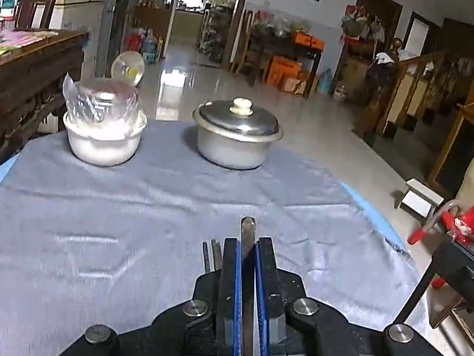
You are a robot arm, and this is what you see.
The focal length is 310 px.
Ignore everything else; how wide is the lidded aluminium pot?
(A) 134mm (B) 197mm
B
Which one's nearer, the plastic-wrapped lid or the lidded aluminium pot?
(A) the lidded aluminium pot (B) the plastic-wrapped lid
B
What distance separates the grey cloth from the camera?
(A) 443mm (B) 258mm
A
